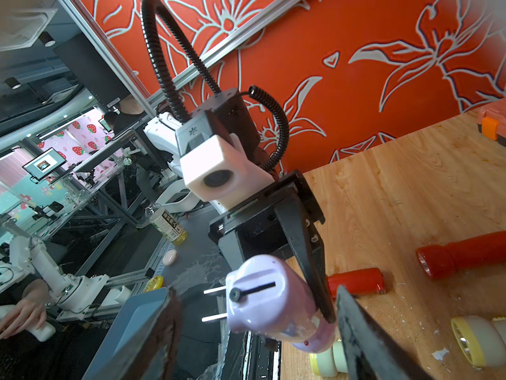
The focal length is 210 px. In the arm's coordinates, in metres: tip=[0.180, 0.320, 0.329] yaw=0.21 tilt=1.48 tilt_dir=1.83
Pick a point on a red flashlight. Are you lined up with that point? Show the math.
Red flashlight: at (496, 248)
Spot straight below the gripper: (268, 317)
Offset right in the image ≈ 0.234 m
Offset up in the image ≈ 0.160 m
Image right, in the arm's axes = (cos(yaw), sin(yaw)) = (cos(0.21), sin(0.21)) = (0.978, 0.208)
Image up, in the arm's axes = (-sin(yaw), cos(yaw)) = (-0.208, 0.978)
Move = offset right × image right + offset up × image up = 0.234 × (0.978, 0.208) + 0.160 × (-0.208, 0.978) = (0.196, 0.205) m
Target = tip + move = (0.180, 0.320) + (0.196, 0.205) = (0.376, 0.525) m
Distance to move = √(0.196² + 0.205²) = 0.284 m
Lined up (within 0.02 m)? 0.284 ≥ 0.02, so no
